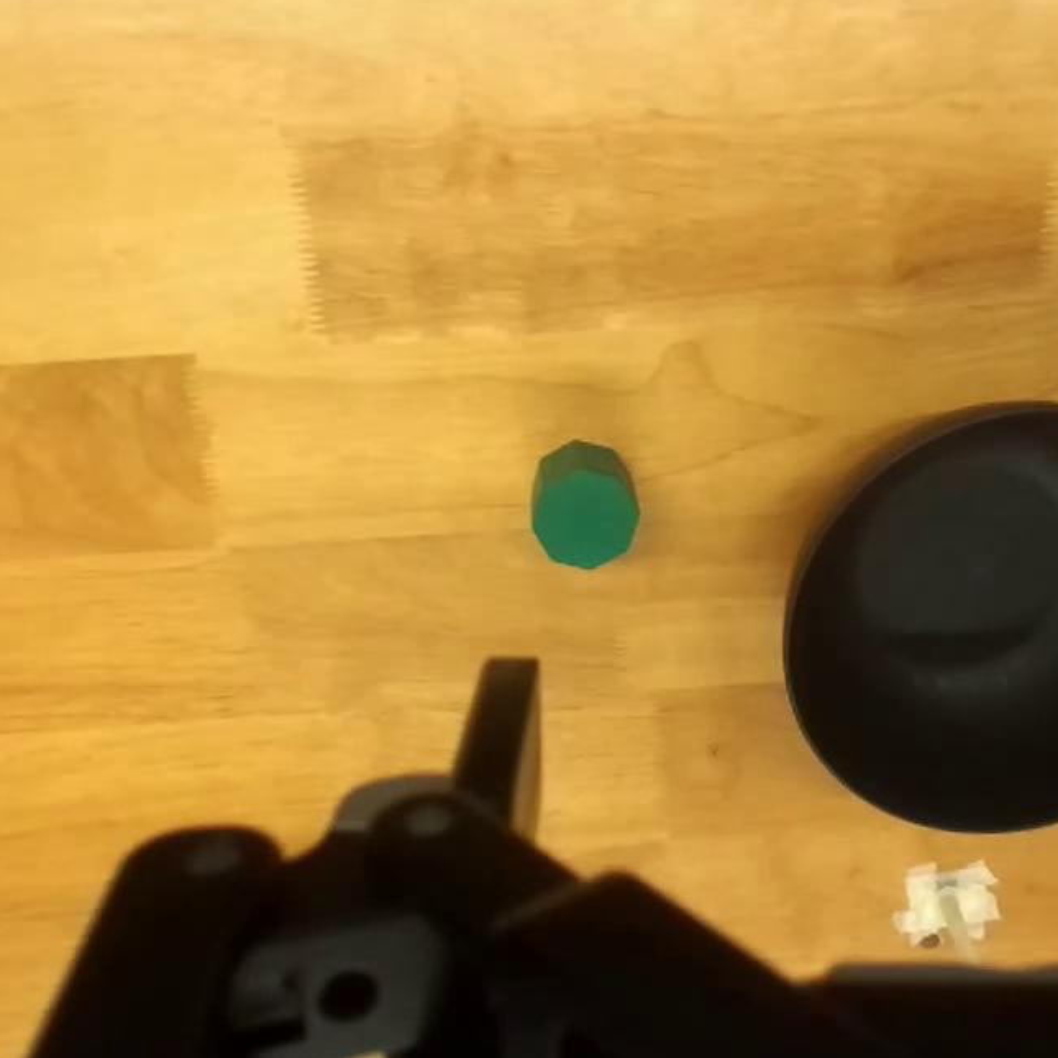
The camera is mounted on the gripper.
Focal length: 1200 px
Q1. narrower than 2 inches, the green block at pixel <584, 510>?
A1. yes

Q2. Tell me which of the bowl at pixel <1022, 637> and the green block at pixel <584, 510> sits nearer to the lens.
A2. the green block

